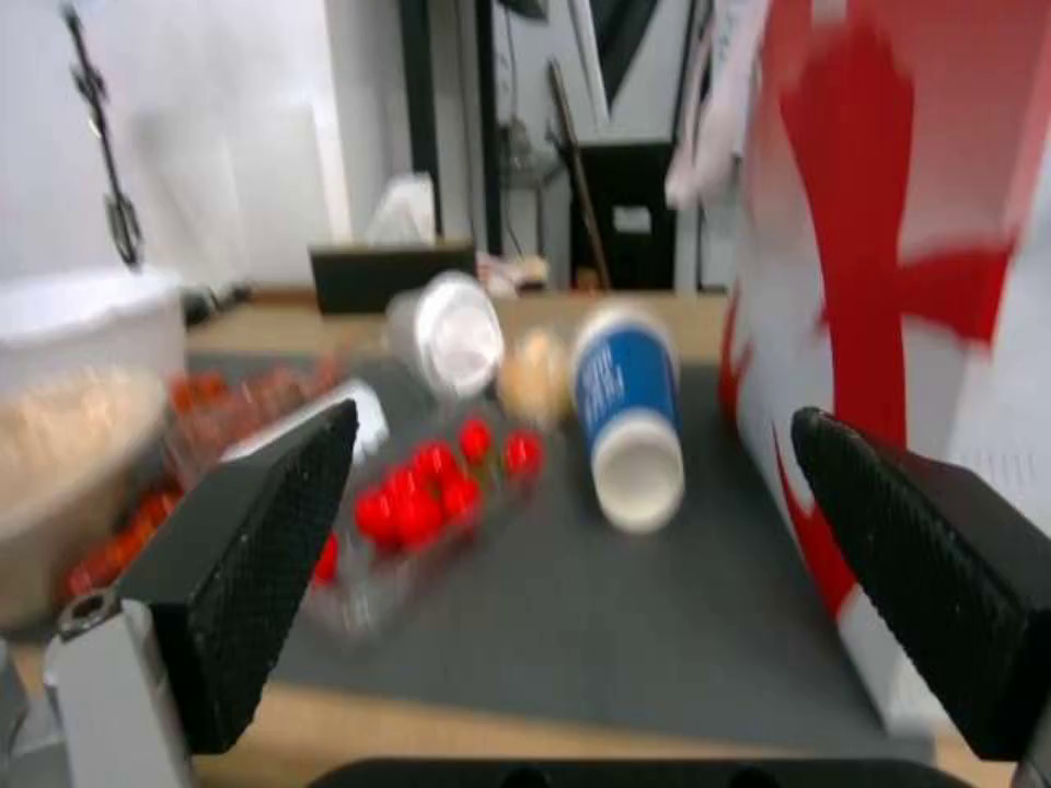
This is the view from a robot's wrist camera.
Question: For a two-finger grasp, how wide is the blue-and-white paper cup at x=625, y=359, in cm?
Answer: 6.7 cm

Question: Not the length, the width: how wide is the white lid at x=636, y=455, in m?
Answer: 0.056 m

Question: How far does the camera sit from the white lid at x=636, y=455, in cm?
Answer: 33.7 cm

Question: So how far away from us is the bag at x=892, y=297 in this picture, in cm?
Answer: 21.4 cm

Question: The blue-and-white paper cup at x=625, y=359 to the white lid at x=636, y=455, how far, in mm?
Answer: 64 mm

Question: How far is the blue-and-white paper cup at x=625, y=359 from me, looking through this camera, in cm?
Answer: 38.0 cm

